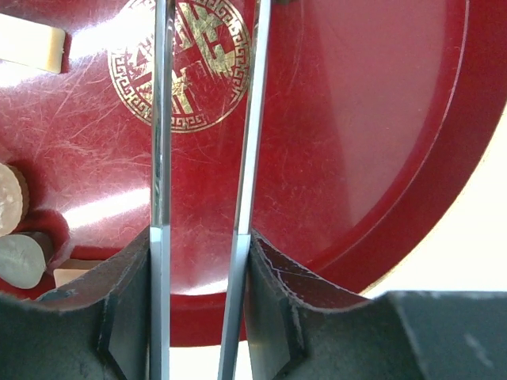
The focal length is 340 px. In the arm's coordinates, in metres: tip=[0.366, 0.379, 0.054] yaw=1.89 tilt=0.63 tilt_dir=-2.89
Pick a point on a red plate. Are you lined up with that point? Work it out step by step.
Red plate: pixel (393, 70)
Spot straight below the gripper: (197, 203)
Offset right in the picture ≈ 0.098 m
Offset up in the picture ≈ 0.070 m
Picture right, in the arm's axes = (cos(yaw), sin(yaw)) = (cos(1.89), sin(1.89)) = (-0.314, 0.949)
Picture up, in the arm's axes = (-sin(yaw), cos(yaw)) = (-0.949, -0.314)
Move = offset right · picture right + offset up · picture up = 0.098 · (-0.314, 0.949) + 0.070 · (-0.949, -0.314) = (-0.097, 0.071) m
New position = tip + move = (0.366, 0.379) + (-0.097, 0.071) = (0.269, 0.450) m
Length of the move = √((-0.097)² + 0.071²) = 0.120 m
Lined up (within 0.02 m)? 0.120 ≥ 0.02, so no
